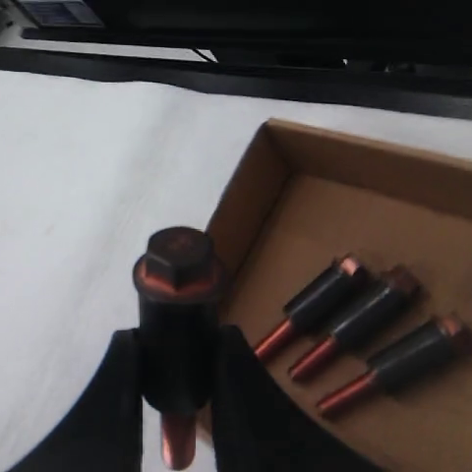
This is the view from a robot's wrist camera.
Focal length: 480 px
the bolt at column 180, row 253 width: 1.4 centimeters
